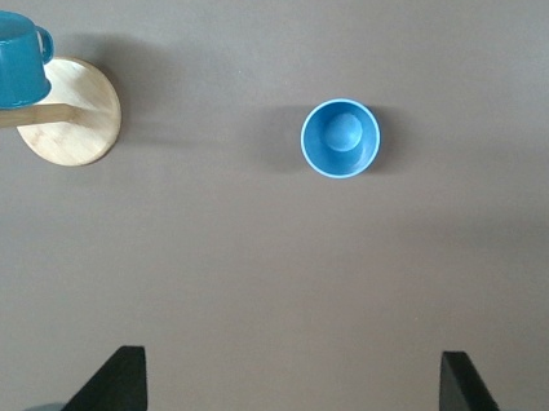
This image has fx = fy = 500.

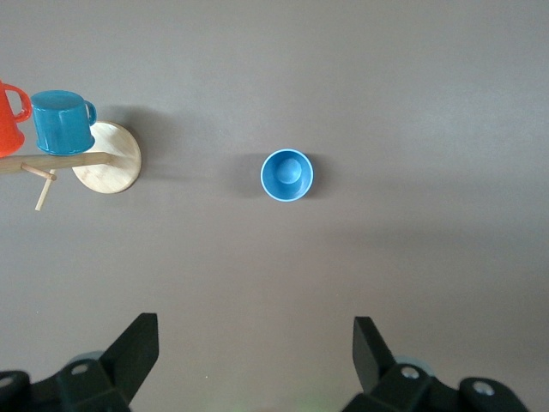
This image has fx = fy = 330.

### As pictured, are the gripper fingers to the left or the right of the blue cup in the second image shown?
right

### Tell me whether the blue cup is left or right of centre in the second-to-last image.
left

